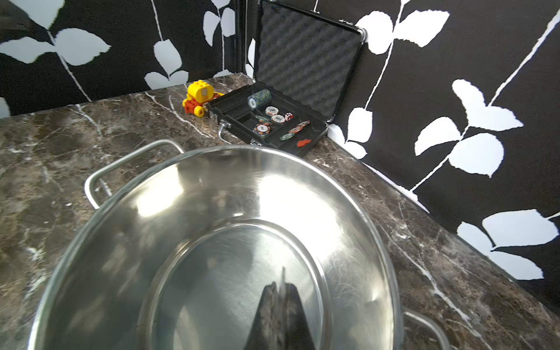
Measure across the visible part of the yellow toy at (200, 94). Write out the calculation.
Physical size ≈ 9.8 cm
Edges: (185, 111), (210, 85)
Size in the image = √((210 − 185)² + (111 − 85)²) = 36 px
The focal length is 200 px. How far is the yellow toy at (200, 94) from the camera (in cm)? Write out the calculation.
Distance = focal length × physical size / size in the image = 200 × 9.8 / 36 = 54.4 cm
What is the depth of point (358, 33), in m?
0.424
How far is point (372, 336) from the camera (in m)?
0.168
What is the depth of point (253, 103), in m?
0.579
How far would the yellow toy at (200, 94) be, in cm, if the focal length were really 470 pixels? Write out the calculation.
Distance = focal length × physical size / size in the image = 470 × 9.8 / 36 = 127.9 cm
